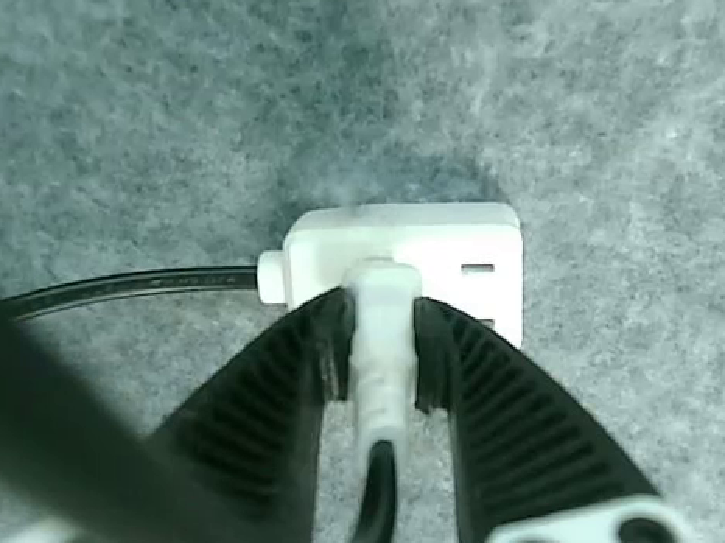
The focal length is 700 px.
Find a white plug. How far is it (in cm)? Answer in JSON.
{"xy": [461, 245], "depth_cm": 13.2}
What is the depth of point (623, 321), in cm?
16.1
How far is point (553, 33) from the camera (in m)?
0.145
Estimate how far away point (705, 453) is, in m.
0.169
